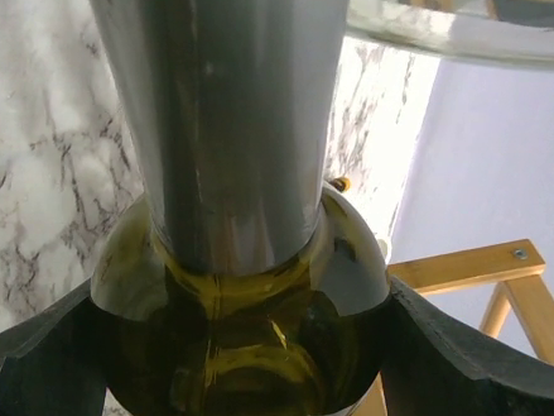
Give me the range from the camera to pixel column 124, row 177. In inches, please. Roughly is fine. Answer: around 9in
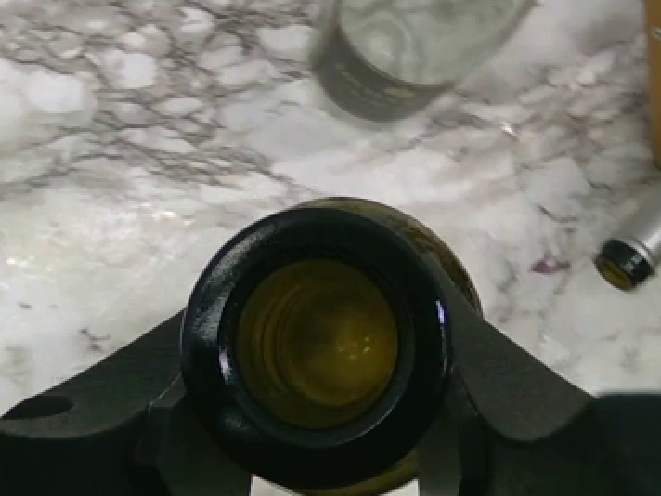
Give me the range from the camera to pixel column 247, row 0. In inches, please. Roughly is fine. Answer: around 17in
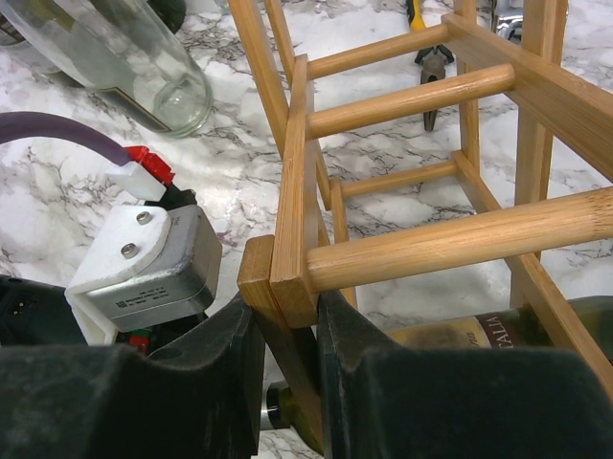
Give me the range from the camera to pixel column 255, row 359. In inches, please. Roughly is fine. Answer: around 3in
